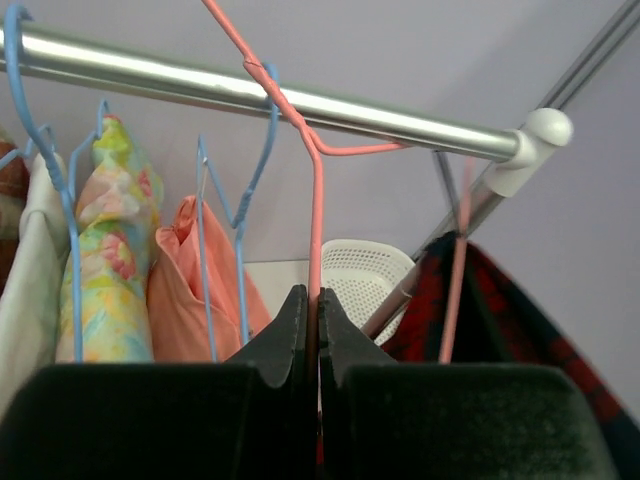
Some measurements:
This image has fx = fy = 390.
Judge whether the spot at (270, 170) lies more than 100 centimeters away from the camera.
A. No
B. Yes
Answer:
A. No
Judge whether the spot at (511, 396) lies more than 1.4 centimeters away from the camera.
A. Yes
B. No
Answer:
A. Yes
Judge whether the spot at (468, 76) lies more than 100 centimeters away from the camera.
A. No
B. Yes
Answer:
A. No
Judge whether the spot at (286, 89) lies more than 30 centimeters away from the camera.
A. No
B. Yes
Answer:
A. No
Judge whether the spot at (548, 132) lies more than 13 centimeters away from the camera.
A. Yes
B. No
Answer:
A. Yes
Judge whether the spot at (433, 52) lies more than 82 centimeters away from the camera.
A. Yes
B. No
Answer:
B. No
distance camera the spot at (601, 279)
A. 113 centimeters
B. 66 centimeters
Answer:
B. 66 centimeters
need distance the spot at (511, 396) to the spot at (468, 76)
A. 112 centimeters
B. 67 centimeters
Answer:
B. 67 centimeters
